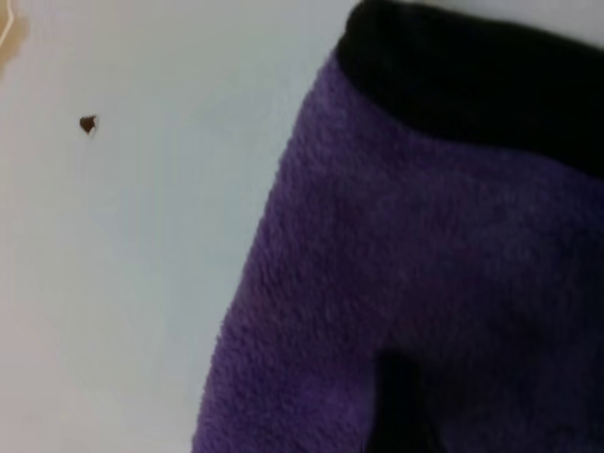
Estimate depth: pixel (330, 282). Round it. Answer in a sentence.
The camera is 12 cm from pixel (330, 282).
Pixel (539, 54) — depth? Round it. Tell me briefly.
About 11 cm from the camera.
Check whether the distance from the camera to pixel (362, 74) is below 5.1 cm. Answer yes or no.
No.
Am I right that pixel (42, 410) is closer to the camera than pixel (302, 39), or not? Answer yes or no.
No.
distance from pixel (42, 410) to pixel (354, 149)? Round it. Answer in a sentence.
It comes to 10 cm.
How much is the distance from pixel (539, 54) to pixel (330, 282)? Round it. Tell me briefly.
Straight line: 6 cm.
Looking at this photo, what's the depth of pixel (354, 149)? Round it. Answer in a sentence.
Its depth is about 12 cm.
